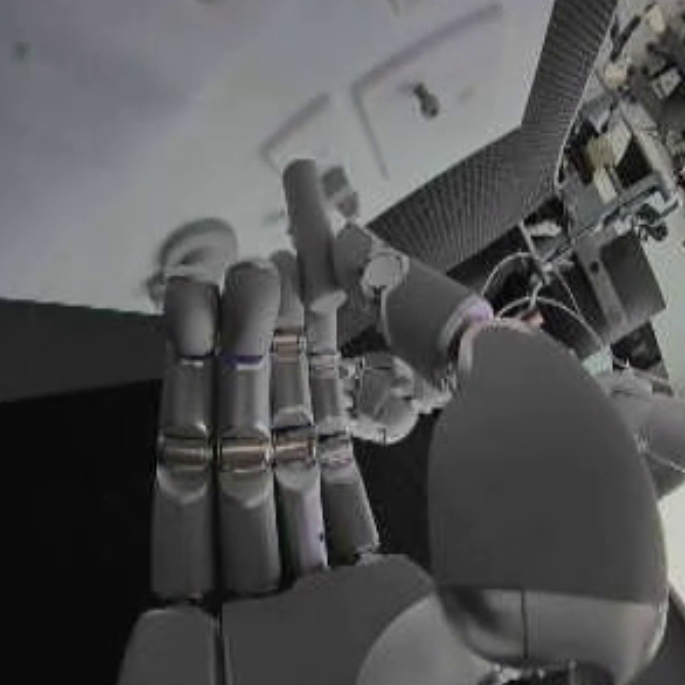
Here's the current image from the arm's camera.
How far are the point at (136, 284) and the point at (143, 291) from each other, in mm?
12 mm
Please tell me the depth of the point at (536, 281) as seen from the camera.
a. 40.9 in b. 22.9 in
a
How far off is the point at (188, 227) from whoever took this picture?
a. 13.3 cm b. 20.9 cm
b
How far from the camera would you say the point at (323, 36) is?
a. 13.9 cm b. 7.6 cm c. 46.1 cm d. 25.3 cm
a
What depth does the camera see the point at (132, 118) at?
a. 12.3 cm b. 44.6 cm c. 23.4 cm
a
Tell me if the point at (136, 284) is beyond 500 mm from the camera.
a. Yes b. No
b
